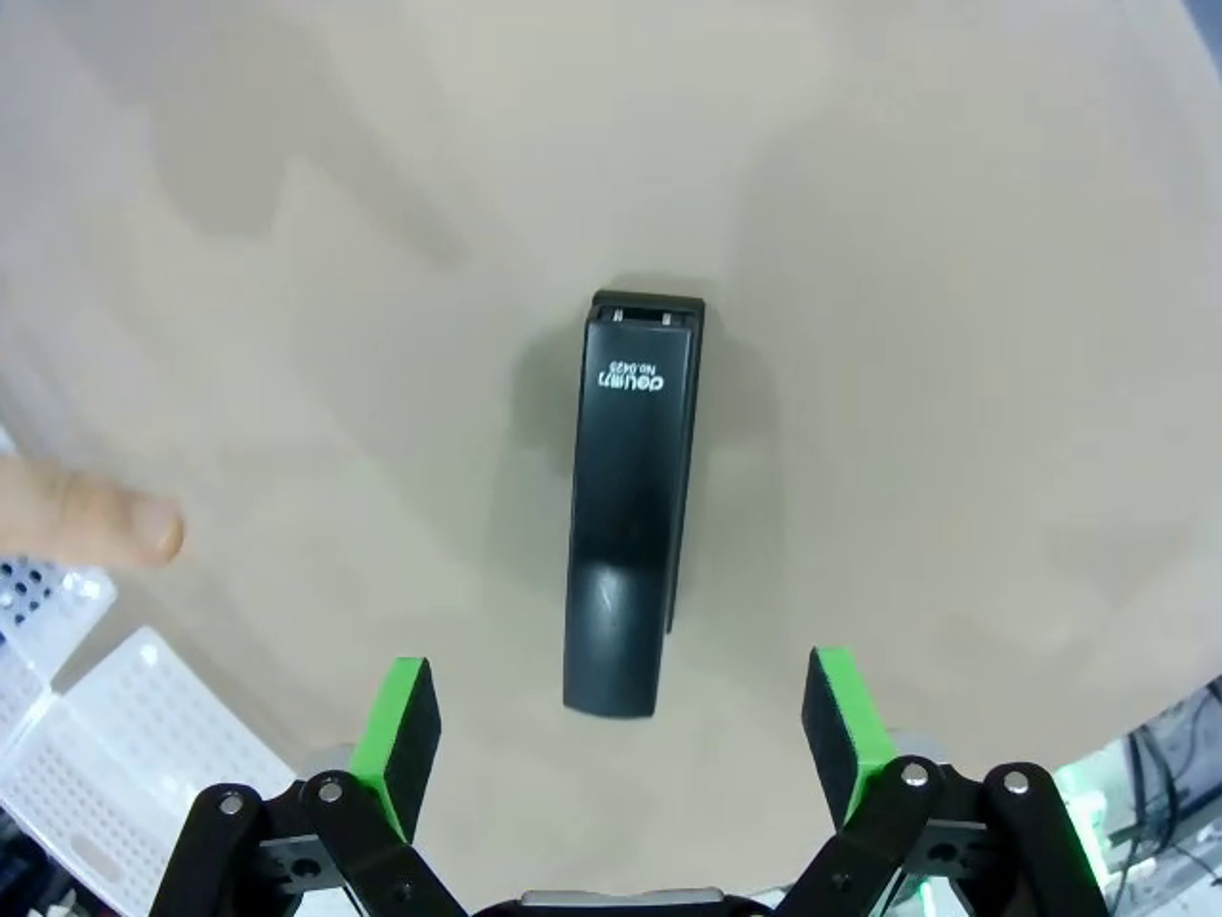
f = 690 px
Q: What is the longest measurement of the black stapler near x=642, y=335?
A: 11.8 cm
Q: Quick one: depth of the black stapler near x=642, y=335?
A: 16.8 cm
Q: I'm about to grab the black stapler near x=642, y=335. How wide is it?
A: 2.9 cm
